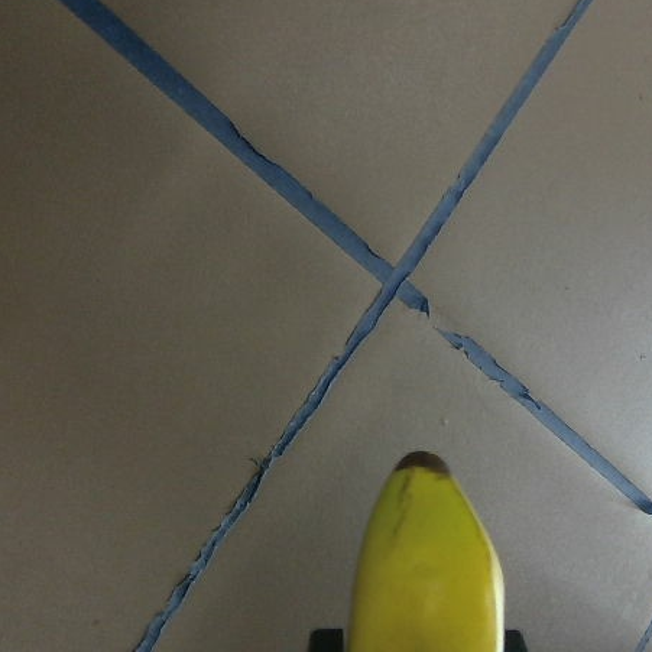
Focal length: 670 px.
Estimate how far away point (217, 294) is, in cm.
29.2
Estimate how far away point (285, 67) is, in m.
0.286
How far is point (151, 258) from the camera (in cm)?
27.4
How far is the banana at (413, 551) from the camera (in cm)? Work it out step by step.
Actual span ~ 3.1 cm
Edges: (360, 551), (495, 551)
Apparent span = 495 - 360 = 135 px
Distance = focal length * actual span / apparent span = 670 * 3.1 / 135 = 15.4 cm
